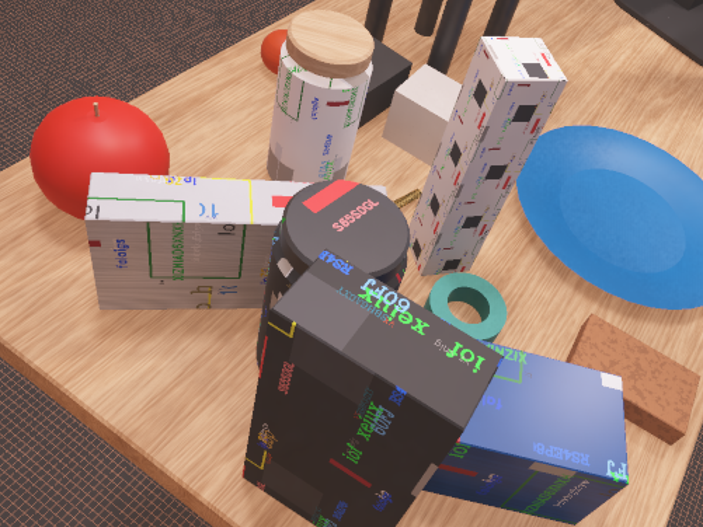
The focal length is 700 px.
- Depth estimate for pixel (x=357, y=104), please. (Unit: cm) Format: JSON
- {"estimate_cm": 48.5}
- Report the point-to-point distance between the box seen at (x=358, y=401) and the monitor seen at (x=693, y=4). (Unit: cm) Format: JSON
- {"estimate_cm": 82.3}
- Find the depth of the monitor seen at (x=693, y=4). (Unit: cm) Format: JSON
- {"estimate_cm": 85.8}
- Camera distance of the box seen at (x=358, y=401) in cm? Format: JSON
- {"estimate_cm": 28.5}
